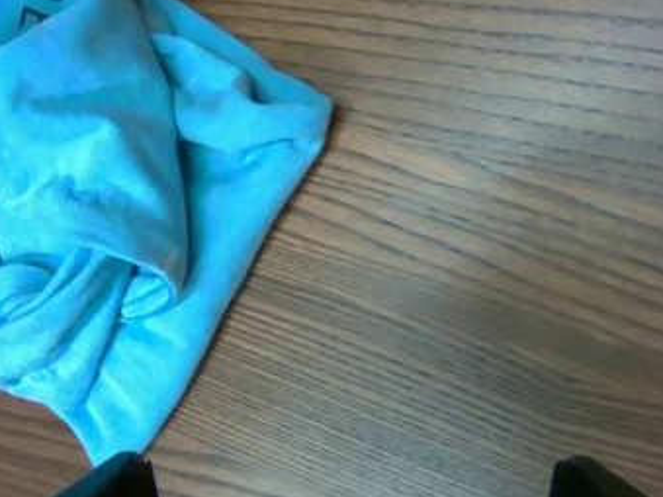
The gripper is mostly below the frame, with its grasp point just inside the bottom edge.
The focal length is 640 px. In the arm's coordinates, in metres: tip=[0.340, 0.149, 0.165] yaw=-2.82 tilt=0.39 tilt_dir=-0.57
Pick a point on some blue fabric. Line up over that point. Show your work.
Blue fabric: pixel (49, 188)
Spot straight below the gripper: (457, 289)
Offset right in the picture ≈ -0.147 m
Offset up in the picture ≈ 0.040 m
Picture right, in the arm's axes = (cos(yaw), sin(yaw)) = (cos(-2.82), sin(-2.82)) = (-0.949, -0.316)
Picture up, in the arm's axes = (-sin(yaw), cos(yaw)) = (0.316, -0.949)
Move = offset right * picture right + offset up * picture up = -0.147 * (-0.949, -0.316) + 0.040 * (0.316, -0.949) = (0.152, 0.008) m
New position = tip + move = (0.340, 0.149) + (0.152, 0.008) = (0.492, 0.157) m
Length of the move = sqrt(0.152^2 + 0.008^2) = 0.152 m
Lined up already (within 0.02 m)? 0.152 >= 0.02, so no
